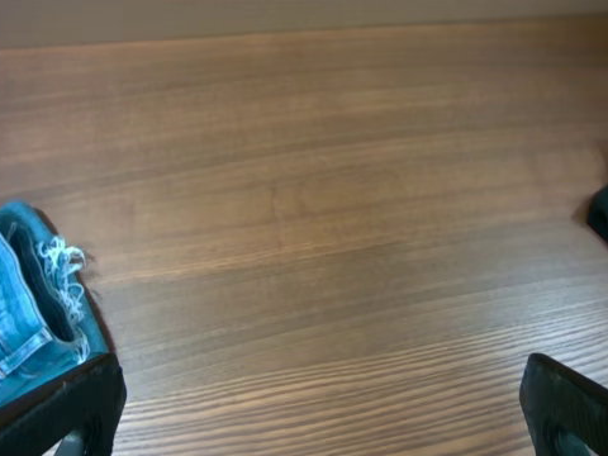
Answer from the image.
Projected onto the approach axis, the distance from the fingertips to the denim at 9,323 comes to 209 mm.
From the hand's current position, the denim at 9,323 is to the left.
